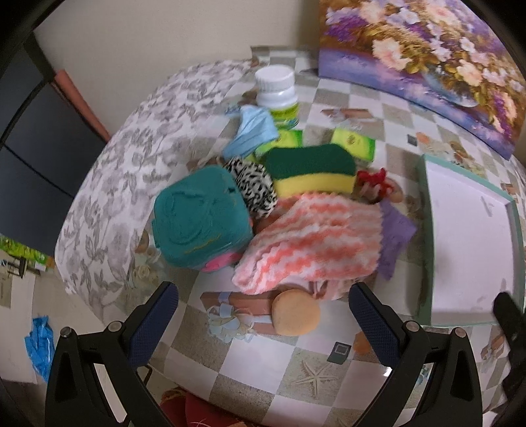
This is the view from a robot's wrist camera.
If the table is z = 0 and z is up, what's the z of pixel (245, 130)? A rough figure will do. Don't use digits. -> Forty-seven millimetres
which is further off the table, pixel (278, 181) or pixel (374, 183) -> Pixel (278, 181)
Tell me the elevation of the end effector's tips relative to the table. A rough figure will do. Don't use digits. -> Ninety millimetres
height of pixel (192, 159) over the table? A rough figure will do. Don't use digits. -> Zero millimetres
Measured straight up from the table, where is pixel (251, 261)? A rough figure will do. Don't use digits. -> Fifty-one millimetres
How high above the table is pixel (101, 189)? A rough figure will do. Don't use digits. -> Zero millimetres
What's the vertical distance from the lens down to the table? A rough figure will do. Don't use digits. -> Two hundred twenty-three millimetres
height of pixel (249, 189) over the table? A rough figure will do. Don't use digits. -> Fifty-five millimetres
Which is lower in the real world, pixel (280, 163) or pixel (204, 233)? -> Pixel (280, 163)
